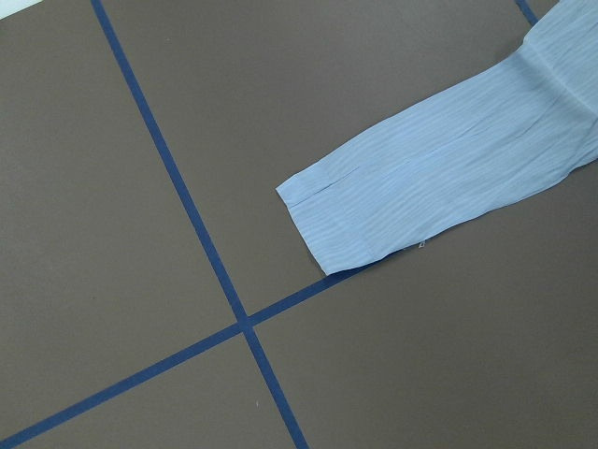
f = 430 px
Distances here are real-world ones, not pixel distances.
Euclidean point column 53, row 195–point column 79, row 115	8 cm.
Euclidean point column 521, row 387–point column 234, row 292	27 cm.
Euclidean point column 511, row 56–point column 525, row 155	10 cm.
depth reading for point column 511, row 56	44 cm.
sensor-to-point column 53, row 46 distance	45 cm.
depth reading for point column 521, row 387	39 cm.
